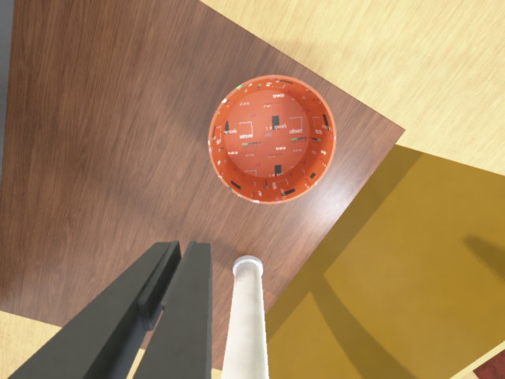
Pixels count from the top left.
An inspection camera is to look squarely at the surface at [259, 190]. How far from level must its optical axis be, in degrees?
5°
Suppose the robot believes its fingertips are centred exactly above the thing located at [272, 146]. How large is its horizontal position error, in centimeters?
7.3 cm
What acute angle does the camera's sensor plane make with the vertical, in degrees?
67°
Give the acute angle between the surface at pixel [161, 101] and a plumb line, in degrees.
90°
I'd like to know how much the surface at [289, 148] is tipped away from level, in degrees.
0°
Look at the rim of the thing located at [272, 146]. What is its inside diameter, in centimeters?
22.5 cm
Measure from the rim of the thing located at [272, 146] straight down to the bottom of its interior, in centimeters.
11.4 cm
